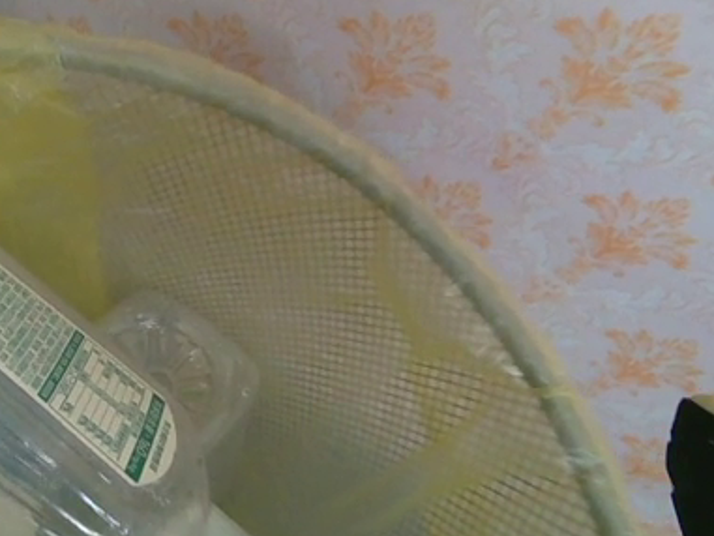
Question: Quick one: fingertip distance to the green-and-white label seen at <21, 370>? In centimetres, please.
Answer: 8.6

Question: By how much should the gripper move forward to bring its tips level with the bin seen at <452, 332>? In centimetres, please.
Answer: 9.2

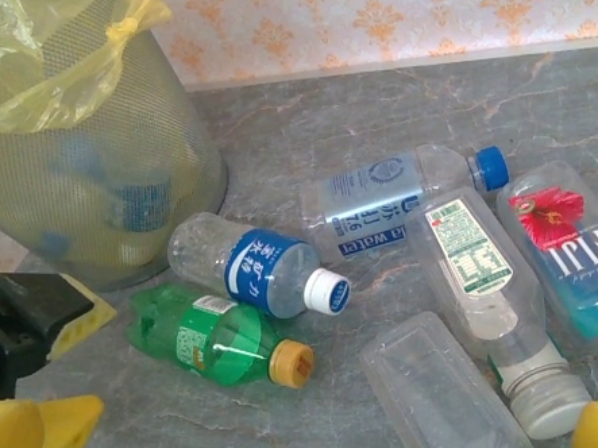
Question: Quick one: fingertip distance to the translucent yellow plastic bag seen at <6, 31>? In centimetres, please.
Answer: 33.5

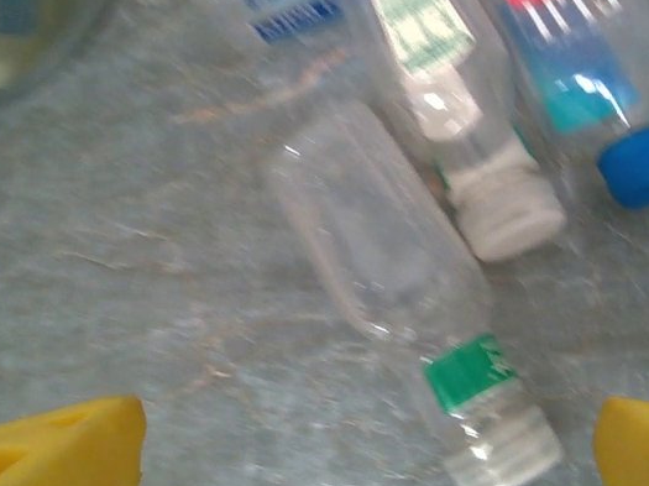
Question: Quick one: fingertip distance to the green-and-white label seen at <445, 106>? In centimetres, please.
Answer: 14.3

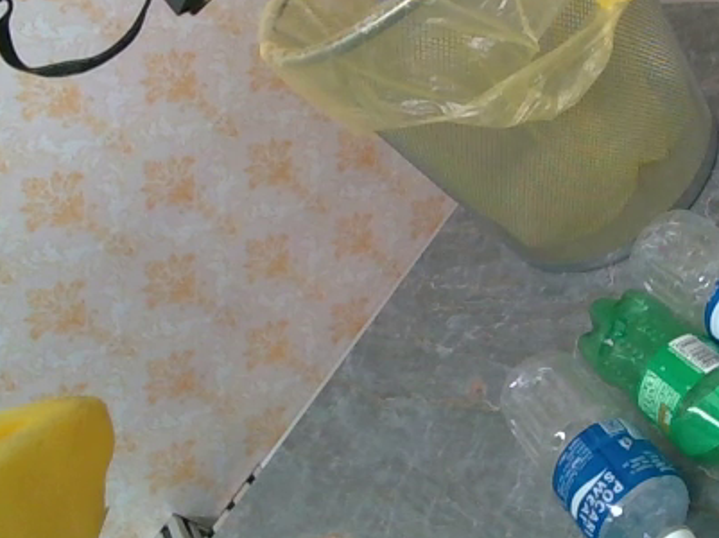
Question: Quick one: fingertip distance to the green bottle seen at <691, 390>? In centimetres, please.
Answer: 32.3

